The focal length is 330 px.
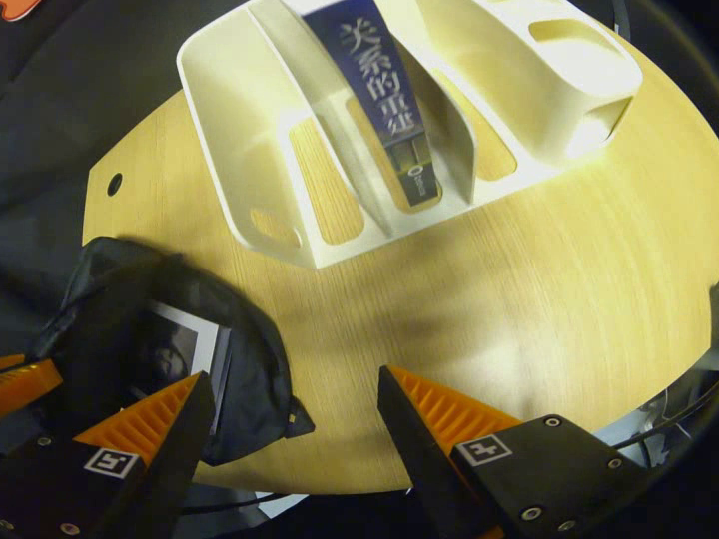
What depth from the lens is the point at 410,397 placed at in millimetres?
120

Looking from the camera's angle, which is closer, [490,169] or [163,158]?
[490,169]

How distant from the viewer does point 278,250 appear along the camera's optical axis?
0.826 ft

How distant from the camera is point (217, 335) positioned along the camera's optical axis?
0.913 feet

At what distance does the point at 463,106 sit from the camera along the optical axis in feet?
0.933

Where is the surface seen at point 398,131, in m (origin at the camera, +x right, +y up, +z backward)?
(0.025, 0.083, -0.159)

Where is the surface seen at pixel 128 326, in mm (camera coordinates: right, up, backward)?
(-244, -77, -275)

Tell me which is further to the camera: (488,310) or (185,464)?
(488,310)

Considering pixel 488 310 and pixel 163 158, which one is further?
pixel 163 158

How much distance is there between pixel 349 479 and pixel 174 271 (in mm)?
328

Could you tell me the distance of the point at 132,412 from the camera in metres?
0.087

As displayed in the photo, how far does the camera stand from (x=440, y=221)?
0.273 m

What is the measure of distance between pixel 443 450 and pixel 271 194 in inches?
10.53

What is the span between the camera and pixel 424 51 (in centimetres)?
29.1

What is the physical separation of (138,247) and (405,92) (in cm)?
40.6

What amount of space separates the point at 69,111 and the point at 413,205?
0.610 meters

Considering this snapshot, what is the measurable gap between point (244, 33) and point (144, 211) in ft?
1.163

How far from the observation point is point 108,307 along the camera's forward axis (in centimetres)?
23.9

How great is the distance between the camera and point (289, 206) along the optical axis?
1.029 ft

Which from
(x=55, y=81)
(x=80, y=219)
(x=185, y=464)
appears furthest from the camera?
(x=80, y=219)

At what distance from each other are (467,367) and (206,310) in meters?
0.264

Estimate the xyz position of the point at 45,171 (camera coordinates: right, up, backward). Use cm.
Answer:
(-67.7, 24.7, -41.5)

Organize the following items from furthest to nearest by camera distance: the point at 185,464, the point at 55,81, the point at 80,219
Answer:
the point at 80,219 > the point at 55,81 > the point at 185,464
